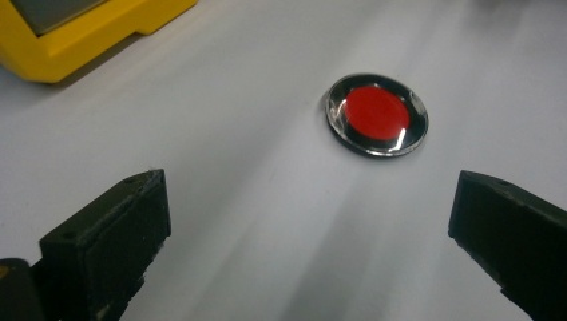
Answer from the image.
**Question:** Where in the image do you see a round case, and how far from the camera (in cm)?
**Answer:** (377, 115), 17.7 cm

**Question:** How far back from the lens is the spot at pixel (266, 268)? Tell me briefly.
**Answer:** Around 13.4 cm.

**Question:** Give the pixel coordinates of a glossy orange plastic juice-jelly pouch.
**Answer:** This photo doesn't show any glossy orange plastic juice-jelly pouch.

